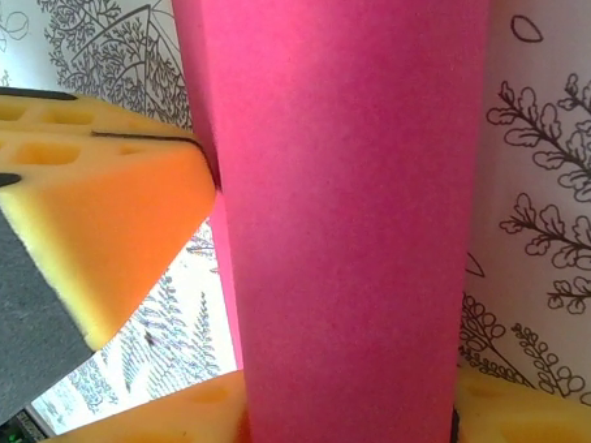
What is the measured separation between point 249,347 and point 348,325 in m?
0.01

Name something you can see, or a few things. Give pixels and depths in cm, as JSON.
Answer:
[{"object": "sheet", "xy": [337, 143], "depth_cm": 4.7}]

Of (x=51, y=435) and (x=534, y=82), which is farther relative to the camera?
(x=51, y=435)

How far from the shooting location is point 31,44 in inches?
6.68

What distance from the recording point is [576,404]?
0.231ft

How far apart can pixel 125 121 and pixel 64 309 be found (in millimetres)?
41

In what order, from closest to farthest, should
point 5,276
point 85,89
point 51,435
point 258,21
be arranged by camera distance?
1. point 258,21
2. point 5,276
3. point 85,89
4. point 51,435

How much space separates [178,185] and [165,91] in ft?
0.11

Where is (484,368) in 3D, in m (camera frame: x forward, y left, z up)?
(0.087, -0.033, -0.026)

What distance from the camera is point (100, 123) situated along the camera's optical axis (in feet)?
0.35

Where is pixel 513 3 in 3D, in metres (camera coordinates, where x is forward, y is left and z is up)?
(0.062, -0.028, 0.028)

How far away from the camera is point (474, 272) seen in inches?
3.22

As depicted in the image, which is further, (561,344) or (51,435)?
(51,435)

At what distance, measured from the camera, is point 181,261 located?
15.2 cm

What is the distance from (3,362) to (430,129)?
0.09m

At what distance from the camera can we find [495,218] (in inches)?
2.96

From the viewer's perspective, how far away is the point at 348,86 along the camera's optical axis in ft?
0.15

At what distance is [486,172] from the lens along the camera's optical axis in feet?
0.24
